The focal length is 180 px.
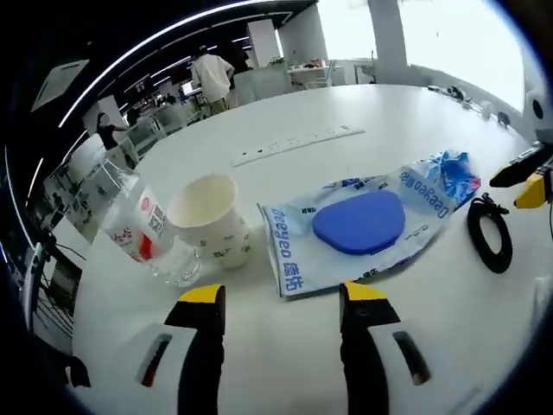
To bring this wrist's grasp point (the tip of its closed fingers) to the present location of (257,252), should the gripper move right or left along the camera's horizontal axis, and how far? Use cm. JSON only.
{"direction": "left", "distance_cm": 2.4}

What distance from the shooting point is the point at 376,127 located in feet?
1.171

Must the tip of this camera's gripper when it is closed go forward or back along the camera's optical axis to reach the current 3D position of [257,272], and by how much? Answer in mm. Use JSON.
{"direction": "forward", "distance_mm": 50}

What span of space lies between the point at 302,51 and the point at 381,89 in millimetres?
4730

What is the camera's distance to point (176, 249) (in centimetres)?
14.8

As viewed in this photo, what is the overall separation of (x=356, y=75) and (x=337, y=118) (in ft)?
9.218

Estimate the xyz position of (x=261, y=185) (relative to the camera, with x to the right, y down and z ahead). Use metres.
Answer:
(-0.032, -0.031, 0.276)

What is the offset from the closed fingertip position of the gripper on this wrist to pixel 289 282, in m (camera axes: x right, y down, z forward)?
(0.008, 0.017, 0.026)

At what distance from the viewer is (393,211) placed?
0.581ft

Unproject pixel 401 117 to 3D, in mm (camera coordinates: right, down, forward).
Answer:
(341, -252, 395)

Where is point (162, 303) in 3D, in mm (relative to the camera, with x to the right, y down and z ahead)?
(-143, 116, 159)

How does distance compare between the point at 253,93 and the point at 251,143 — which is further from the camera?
the point at 253,93

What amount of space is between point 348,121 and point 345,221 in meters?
0.331

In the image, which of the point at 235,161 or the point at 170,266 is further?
the point at 235,161

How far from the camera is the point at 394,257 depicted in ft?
0.463

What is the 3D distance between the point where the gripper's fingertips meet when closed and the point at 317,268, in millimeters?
47

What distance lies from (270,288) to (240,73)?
1581mm

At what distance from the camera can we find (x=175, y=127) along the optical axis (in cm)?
215.1

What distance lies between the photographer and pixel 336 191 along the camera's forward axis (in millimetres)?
222

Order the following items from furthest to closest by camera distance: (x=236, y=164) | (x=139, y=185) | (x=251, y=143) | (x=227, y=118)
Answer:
(x=227, y=118) → (x=251, y=143) → (x=236, y=164) → (x=139, y=185)

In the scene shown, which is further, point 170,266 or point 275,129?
point 275,129

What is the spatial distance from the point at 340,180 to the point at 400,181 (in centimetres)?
8.6

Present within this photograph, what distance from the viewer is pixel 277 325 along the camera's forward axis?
0.133 m

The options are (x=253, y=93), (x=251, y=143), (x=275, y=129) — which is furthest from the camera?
(x=253, y=93)

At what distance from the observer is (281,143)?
1.200 ft

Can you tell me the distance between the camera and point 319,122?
422 mm

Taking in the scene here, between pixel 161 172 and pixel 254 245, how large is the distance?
40.7 centimetres
